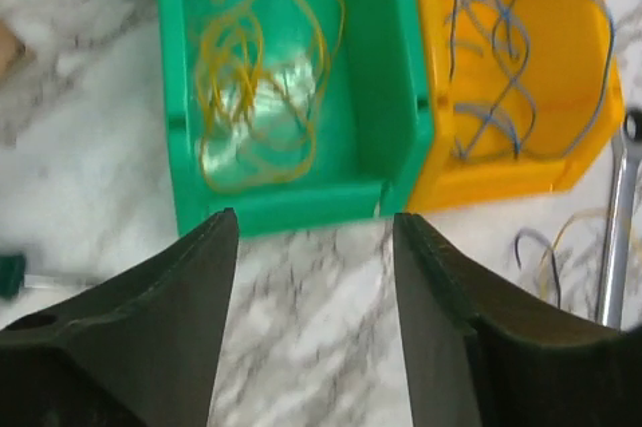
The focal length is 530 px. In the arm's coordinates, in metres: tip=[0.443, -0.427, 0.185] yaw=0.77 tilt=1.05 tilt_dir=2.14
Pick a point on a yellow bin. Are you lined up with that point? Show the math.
Yellow bin: pixel (566, 26)
Going straight down, the gripper lands at: (250, 231)
Error right in the image ≈ 0.178 m
Error up in the image ≈ 0.119 m
Image right, in the arm's axes = (cos(yaw), sin(yaw)) = (cos(0.77), sin(0.77)) = (0.718, 0.696)
Image up, in the arm's axes = (-sin(yaw), cos(yaw)) = (-0.696, 0.718)
Move = error right · image right + error up · image up = 0.178 · (0.718, 0.696) + 0.119 · (-0.696, 0.718) = (0.045, 0.209) m
Target = tip + move = (0.443, -0.427) + (0.045, 0.209) = (0.488, -0.218) m
Length of the move = √(0.045² + 0.209²) = 0.214 m
Lined up (within 0.02 m)? 0.214 ≥ 0.02, so no
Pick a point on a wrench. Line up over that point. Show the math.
Wrench: pixel (630, 141)
Going straight down, the gripper lands at: (250, 231)
Error right in the image ≈ 0.279 m
Error up in the image ≈ 0.065 m
Image right, in the arm's axes = (cos(yaw), sin(yaw)) = (cos(0.77), sin(0.77)) = (0.718, 0.696)
Image up, in the arm's axes = (-sin(yaw), cos(yaw)) = (-0.696, 0.718)
Move = error right · image right + error up · image up = 0.279 · (0.718, 0.696) + 0.065 · (-0.696, 0.718) = (0.155, 0.241) m
Target = tip + move = (0.443, -0.427) + (0.155, 0.241) = (0.598, -0.186) m
Length of the move = √(0.155² + 0.241²) = 0.287 m
Lined up already (within 0.02 m)? 0.287 ≥ 0.02, so no
